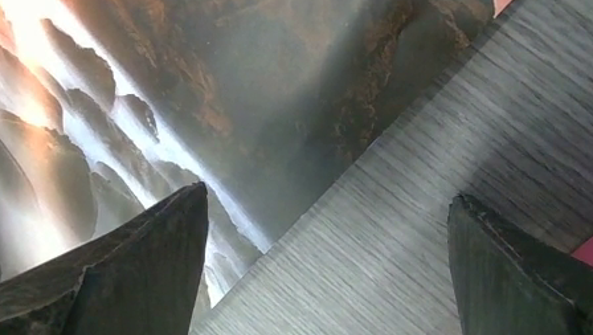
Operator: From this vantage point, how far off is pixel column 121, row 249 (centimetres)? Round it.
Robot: 10 cm.
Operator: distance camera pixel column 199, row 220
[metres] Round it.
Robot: 0.15 m.
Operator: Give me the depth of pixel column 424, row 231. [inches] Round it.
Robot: 6 in.
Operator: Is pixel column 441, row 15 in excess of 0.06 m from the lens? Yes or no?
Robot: Yes.
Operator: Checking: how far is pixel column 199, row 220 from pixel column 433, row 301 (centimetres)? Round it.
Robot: 7 cm.
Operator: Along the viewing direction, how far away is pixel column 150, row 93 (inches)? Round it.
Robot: 7 in.
